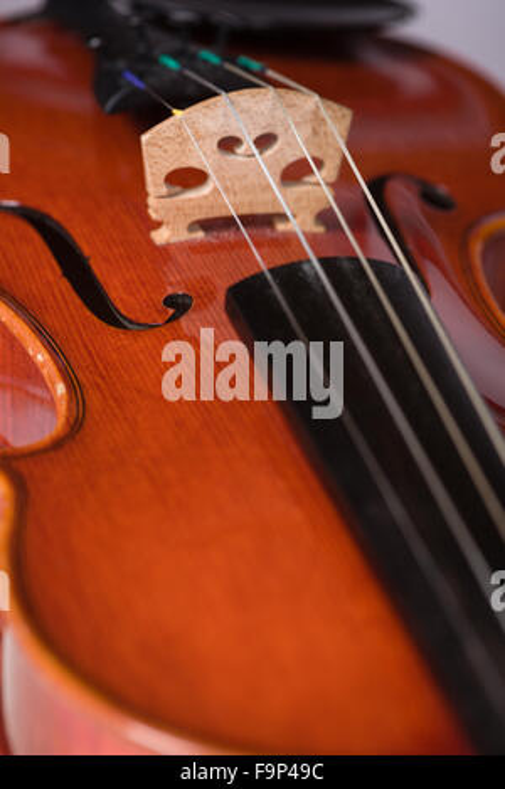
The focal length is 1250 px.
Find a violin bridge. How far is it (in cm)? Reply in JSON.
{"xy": [238, 162], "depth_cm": 27.5}
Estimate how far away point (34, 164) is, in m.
0.305
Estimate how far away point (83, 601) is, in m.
0.200
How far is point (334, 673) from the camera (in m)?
0.195
